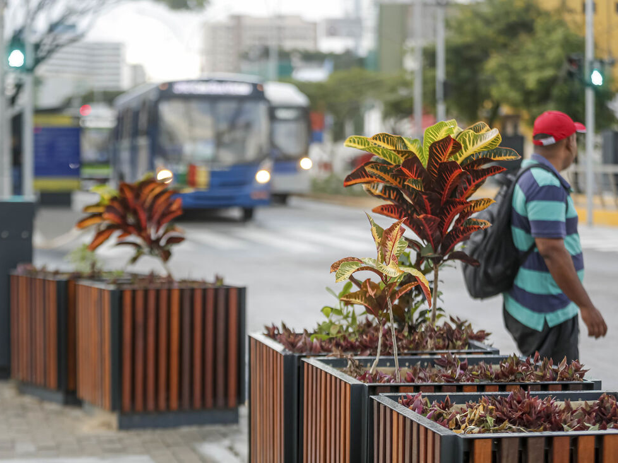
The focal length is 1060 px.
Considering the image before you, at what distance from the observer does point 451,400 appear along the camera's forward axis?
311 cm

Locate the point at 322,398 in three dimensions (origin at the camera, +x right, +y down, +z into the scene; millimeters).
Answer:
(46, 555, 3516)

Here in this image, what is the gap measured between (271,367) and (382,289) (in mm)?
639

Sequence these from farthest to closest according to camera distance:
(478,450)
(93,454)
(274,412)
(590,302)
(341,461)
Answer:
(93,454) → (590,302) → (274,412) → (341,461) → (478,450)

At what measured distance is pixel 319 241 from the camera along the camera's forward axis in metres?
19.7

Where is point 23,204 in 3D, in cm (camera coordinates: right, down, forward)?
(-202, -19, 750)

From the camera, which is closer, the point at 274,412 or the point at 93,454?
the point at 274,412

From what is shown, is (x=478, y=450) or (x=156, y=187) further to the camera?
(x=156, y=187)

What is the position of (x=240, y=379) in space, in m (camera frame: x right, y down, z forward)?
(-0.40, 0.86, 6.19)

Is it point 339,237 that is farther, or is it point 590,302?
point 339,237

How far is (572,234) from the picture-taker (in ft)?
16.0

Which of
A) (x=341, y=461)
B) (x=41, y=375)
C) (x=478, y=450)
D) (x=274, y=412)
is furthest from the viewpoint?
(x=41, y=375)

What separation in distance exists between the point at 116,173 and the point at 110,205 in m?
27.3

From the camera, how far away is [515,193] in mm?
4861

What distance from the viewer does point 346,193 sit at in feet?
117

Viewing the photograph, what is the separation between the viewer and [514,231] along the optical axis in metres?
4.89

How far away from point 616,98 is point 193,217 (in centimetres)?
1423

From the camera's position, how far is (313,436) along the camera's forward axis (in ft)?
11.9

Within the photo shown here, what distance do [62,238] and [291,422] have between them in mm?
16995

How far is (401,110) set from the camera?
47055 mm

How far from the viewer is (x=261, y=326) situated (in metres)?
9.94

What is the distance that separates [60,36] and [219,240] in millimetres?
9417

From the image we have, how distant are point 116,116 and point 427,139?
99.3 ft
